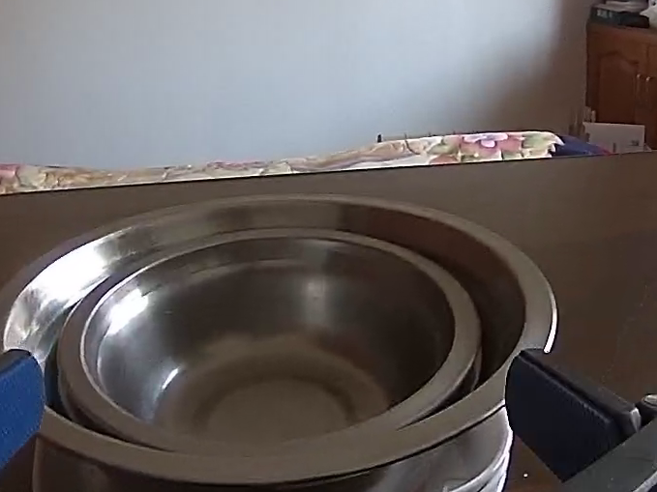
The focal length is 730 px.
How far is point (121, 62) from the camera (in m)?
2.23
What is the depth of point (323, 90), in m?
2.32
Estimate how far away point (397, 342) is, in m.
0.24
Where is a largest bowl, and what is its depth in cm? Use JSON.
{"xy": [512, 298], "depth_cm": 21.1}
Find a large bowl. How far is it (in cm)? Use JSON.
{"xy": [253, 341], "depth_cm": 26.5}
